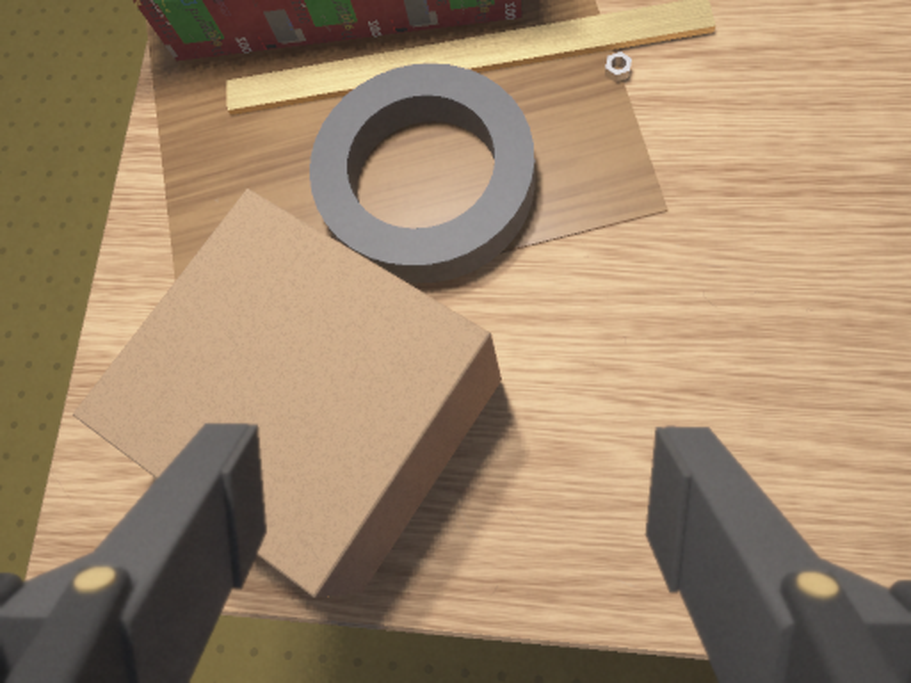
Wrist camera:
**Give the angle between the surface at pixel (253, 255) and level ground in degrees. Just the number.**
0

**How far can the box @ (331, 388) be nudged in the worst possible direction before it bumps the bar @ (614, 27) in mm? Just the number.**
95

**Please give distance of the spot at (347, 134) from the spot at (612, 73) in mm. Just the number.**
146

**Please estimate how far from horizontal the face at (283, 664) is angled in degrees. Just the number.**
0

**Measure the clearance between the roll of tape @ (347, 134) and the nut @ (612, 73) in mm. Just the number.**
56

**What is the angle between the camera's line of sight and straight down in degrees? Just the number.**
18

